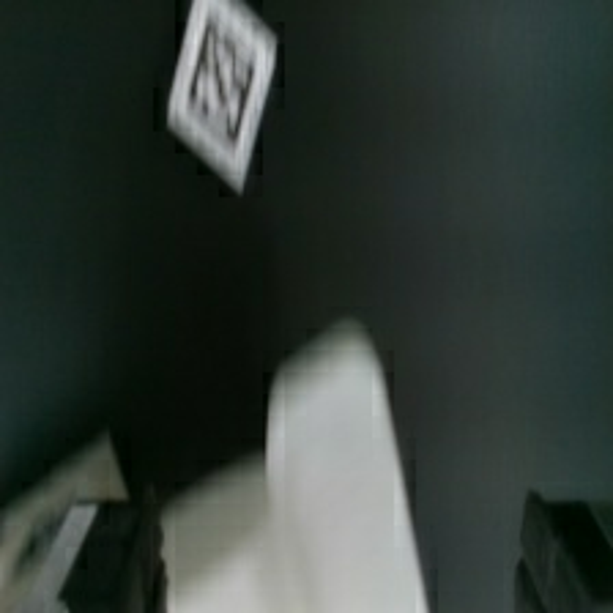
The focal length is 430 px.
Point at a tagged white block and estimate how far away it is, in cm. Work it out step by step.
Position in the image: (225, 61)
Endpoints: (176, 80), (264, 102)
Apparent size = sqrt((264 - 176)^2 + (102 - 80)^2) = 91 px
Actual size: about 3.2 cm
Distance = focal length * actual size / apparent size = 430 * 3.2 / 91 = 15.1 cm
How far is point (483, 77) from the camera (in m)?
0.199
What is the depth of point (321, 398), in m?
0.117
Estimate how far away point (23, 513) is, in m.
0.199
